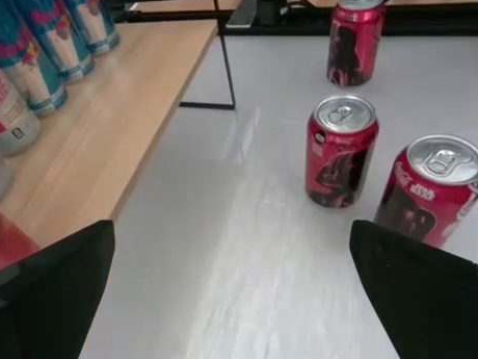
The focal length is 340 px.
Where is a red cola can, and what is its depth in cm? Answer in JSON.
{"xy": [357, 16], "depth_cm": 42.5}
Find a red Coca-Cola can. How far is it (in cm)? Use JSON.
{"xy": [439, 176], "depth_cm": 25.3}
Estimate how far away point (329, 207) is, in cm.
38.9
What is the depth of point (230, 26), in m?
0.66
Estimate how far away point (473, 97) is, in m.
0.44
